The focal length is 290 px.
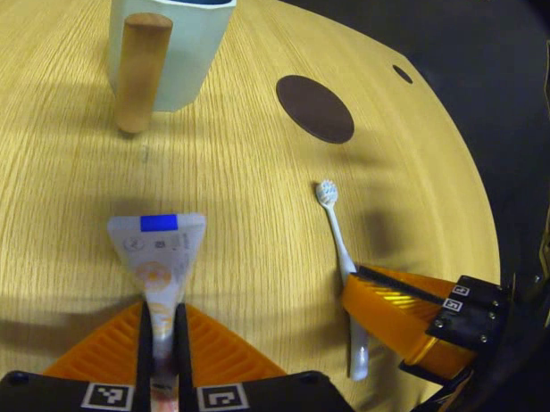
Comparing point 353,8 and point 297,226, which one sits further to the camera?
point 353,8

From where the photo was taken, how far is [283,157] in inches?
9.82

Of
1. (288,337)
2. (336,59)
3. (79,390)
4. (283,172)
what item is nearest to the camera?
(79,390)

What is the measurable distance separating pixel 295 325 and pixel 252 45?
0.34 meters

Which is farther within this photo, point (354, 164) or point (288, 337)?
point (354, 164)

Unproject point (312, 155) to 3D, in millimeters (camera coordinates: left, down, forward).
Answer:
(-37, -52, 269)

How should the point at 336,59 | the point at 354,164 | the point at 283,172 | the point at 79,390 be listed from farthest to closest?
1. the point at 336,59
2. the point at 354,164
3. the point at 283,172
4. the point at 79,390

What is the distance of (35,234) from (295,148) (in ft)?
0.75

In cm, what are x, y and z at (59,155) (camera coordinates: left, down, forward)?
(14.7, -4.0, 15.4)

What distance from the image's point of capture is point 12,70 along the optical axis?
0.15 metres

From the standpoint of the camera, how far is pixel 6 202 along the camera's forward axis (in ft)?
0.41

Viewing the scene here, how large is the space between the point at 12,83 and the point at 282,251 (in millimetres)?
288

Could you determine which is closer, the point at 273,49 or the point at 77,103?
the point at 77,103

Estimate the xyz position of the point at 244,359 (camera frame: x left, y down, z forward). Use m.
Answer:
(0.005, 0.063, 0.091)

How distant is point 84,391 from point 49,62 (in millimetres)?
297

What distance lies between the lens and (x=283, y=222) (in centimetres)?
22.3

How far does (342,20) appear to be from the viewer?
482 millimetres

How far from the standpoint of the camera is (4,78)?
5.74 inches

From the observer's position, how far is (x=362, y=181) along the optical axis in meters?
0.29

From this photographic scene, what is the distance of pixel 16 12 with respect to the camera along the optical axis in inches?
6.86

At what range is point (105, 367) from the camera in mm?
70

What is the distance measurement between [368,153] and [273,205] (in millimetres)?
162

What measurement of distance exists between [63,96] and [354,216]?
0.28 meters
